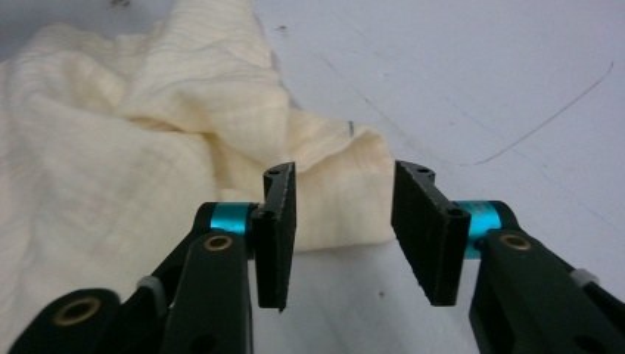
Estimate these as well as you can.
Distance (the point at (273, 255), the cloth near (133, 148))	10.3 centimeters
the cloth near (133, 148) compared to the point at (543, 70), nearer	the cloth near (133, 148)
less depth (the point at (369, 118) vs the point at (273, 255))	the point at (273, 255)
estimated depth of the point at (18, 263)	15.6 centimeters
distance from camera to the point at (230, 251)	6.5 centimeters
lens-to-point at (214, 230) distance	7.6 centimeters
